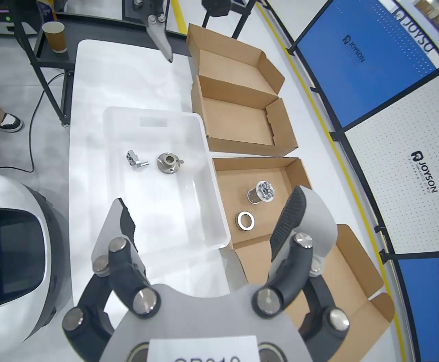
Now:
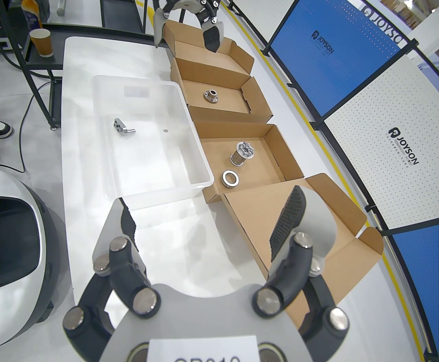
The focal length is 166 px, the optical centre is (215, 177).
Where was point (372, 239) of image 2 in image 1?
[385, 306]
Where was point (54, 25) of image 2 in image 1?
[69, 16]
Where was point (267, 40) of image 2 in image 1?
[294, 38]
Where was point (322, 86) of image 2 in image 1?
[348, 96]
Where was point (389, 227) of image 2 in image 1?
[396, 252]
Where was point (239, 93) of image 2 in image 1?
[263, 114]
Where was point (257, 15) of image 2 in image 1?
[286, 10]
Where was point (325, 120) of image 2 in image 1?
[346, 132]
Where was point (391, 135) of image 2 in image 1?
[414, 158]
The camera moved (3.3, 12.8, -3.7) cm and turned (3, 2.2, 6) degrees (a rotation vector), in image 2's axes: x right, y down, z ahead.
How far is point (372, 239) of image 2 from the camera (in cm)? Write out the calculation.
In image 1: (385, 306)
Lens distortion: too large to triangulate
Depth by eye ≈ 39.0 cm
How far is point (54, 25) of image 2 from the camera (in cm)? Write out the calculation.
In image 1: (69, 16)
Lens distortion: too large to triangulate
Depth by eye ≈ 76.7 cm
